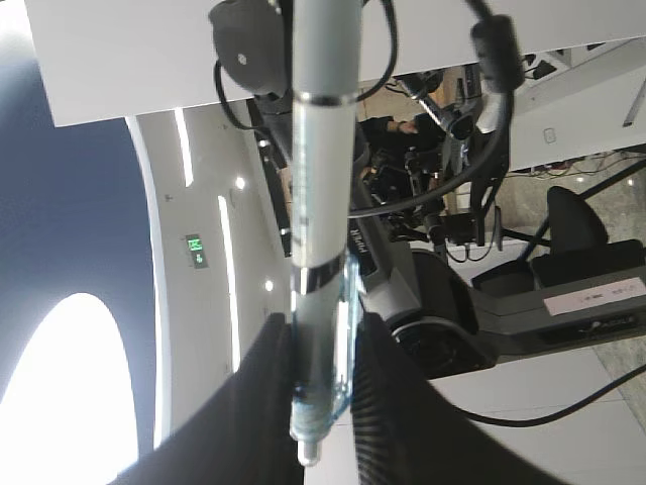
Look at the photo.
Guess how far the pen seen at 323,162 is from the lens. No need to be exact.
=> 0.1 m
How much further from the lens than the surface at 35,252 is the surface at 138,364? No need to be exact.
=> 1.2 m
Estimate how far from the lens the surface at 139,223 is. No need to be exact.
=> 3.3 m
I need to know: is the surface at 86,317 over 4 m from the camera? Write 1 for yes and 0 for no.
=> 0
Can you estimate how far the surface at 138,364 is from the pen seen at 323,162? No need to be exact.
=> 3.8 m
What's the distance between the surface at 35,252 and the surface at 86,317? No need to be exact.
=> 0.6 m
